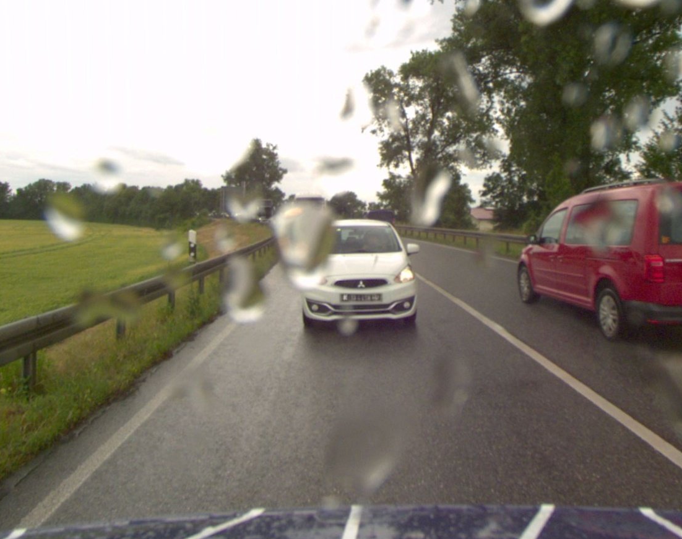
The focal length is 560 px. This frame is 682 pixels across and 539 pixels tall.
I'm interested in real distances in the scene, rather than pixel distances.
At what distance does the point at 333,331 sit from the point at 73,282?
20093 millimetres

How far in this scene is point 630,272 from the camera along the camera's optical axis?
19.4ft

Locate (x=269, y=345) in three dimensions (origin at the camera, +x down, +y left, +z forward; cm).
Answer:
(98, 92, 759)

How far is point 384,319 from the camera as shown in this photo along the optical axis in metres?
7.46

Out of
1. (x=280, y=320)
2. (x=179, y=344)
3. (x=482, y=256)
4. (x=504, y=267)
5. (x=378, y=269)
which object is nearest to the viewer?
(x=179, y=344)

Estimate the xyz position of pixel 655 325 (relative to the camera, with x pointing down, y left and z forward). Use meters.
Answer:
(0.54, -3.09, 5.48)

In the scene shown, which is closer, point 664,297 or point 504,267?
point 664,297

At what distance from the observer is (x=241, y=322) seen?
30.4 feet

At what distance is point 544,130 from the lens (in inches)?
1523

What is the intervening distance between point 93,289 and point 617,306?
766 inches

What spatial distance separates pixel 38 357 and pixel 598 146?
59239 mm

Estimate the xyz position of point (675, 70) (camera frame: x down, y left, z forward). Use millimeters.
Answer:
(-18866, -31872, 51039)

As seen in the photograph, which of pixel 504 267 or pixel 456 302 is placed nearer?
pixel 456 302

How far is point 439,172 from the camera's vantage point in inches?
2625

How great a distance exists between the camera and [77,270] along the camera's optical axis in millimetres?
30898

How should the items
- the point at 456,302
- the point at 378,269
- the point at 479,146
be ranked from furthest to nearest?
the point at 479,146 → the point at 456,302 → the point at 378,269

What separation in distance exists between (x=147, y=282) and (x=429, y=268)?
1204cm

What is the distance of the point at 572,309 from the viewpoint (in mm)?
7453

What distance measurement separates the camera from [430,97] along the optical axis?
67225mm

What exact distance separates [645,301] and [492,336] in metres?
2.30

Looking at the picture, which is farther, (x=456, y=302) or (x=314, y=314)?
(x=456, y=302)

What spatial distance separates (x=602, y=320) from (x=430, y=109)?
67908mm

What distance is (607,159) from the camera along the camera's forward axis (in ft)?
193
